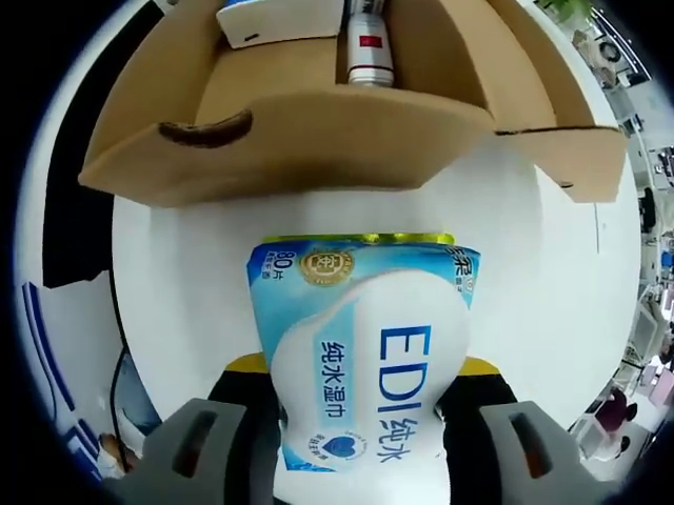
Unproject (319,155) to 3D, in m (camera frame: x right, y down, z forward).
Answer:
(-0.012, -0.034, 0.068)

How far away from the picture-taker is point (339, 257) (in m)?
0.069

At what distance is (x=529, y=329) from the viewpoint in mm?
151

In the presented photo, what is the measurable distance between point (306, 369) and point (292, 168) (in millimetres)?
72

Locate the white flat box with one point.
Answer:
[279,20]

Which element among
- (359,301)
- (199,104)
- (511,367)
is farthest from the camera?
(511,367)

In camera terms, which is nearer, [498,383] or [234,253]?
[498,383]

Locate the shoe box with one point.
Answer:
[284, 132]

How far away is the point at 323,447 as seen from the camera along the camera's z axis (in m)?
0.065

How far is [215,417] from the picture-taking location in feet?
0.157

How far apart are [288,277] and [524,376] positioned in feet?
0.811

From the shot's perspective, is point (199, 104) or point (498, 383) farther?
point (199, 104)

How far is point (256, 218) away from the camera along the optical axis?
0.401ft

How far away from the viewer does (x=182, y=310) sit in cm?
11.9

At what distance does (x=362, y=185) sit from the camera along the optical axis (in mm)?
109

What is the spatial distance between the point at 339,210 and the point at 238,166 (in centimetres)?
6.8

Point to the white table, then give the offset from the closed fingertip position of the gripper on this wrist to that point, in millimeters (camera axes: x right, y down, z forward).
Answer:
(200, 274), offset (-111, -44, -9)

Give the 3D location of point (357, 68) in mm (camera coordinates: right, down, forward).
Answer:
(2, -110, 95)

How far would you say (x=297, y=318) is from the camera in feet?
0.214
